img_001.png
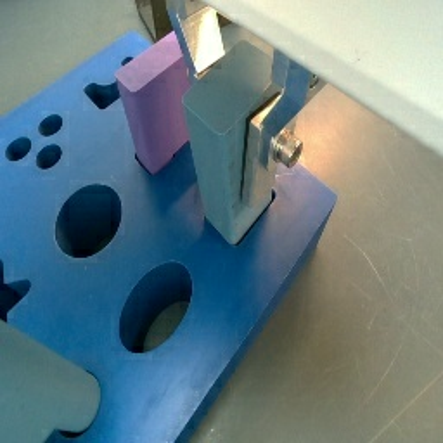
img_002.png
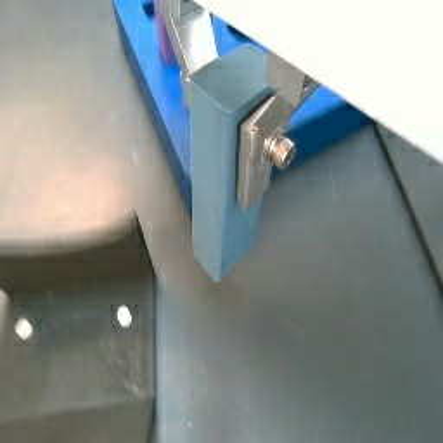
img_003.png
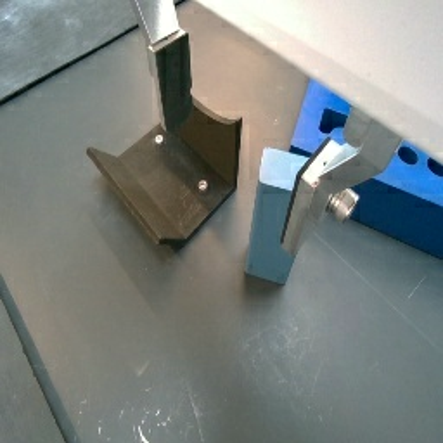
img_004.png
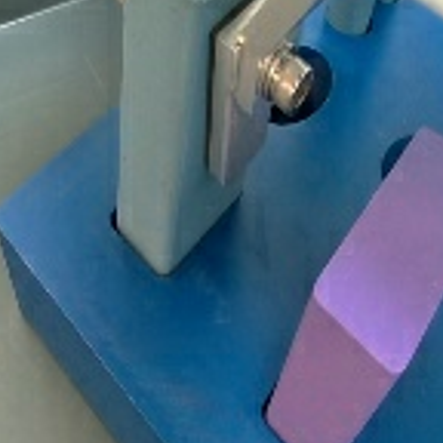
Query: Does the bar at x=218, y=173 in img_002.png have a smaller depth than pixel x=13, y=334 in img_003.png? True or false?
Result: true
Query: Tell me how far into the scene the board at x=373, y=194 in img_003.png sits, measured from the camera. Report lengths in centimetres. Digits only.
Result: 25.8
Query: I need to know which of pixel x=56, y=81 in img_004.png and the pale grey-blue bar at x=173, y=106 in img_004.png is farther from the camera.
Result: pixel x=56, y=81 in img_004.png
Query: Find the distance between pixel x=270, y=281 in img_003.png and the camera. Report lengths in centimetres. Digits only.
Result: 25.7
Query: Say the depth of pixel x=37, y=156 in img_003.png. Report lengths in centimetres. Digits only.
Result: 32.4
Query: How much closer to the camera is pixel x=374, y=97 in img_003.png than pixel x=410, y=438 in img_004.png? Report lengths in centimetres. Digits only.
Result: 7.6
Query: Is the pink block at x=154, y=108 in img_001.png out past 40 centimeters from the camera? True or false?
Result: false
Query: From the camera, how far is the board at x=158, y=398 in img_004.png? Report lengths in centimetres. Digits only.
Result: 13.4
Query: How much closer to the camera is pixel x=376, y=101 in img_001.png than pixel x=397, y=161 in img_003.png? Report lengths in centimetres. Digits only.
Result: 19.4
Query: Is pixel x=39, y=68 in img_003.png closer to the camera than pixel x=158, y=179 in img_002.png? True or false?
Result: false
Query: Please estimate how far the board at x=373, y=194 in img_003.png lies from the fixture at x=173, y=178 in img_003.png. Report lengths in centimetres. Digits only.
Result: 20.3
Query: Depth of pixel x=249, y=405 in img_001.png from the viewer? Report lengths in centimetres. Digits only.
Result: 17.5
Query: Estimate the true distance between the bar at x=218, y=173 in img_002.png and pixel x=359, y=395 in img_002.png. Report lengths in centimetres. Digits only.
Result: 17.5
